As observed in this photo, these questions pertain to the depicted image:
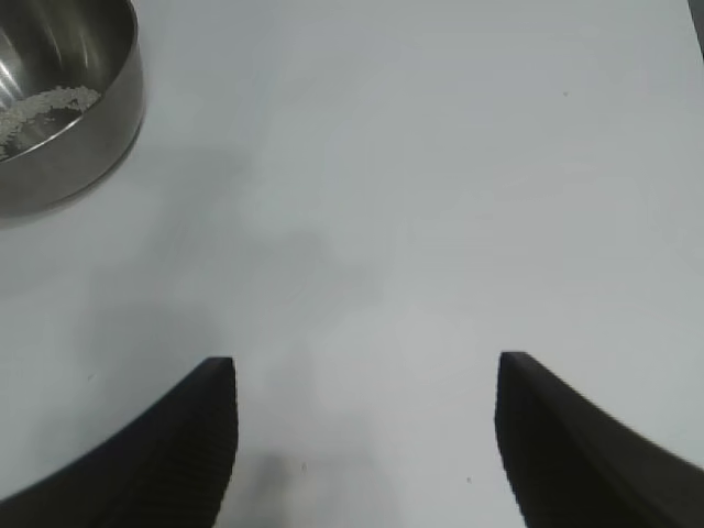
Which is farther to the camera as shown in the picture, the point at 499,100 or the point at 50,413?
the point at 499,100

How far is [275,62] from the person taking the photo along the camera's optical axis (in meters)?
0.42

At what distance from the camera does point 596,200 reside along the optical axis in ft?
1.18

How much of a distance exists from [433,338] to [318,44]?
0.25 metres

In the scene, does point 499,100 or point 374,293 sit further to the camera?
point 499,100

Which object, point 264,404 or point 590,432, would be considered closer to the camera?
point 590,432

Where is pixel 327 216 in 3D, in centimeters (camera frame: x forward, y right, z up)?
(34.8, -1.8, 2.2)

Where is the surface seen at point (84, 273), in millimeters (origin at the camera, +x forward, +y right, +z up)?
(323, -154, -12)

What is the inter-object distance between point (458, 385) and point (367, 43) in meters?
0.27

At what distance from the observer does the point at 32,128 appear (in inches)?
14.88

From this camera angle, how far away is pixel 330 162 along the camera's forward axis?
0.37 metres

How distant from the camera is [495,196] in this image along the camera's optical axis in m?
0.36

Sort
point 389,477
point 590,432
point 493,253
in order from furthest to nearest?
point 493,253 > point 389,477 > point 590,432

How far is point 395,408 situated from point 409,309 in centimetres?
5.6

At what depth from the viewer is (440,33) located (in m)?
0.44

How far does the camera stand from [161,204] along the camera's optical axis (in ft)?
1.15

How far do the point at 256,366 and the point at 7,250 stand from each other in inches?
6.49

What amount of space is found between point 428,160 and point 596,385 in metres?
0.17

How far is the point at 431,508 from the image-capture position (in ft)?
0.87

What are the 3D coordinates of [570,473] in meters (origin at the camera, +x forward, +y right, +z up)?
(0.086, 0.032, -0.033)

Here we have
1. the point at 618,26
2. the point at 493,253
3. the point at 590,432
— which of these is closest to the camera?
the point at 590,432

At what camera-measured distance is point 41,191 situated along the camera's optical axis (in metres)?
0.31

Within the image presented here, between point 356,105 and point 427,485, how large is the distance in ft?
0.83
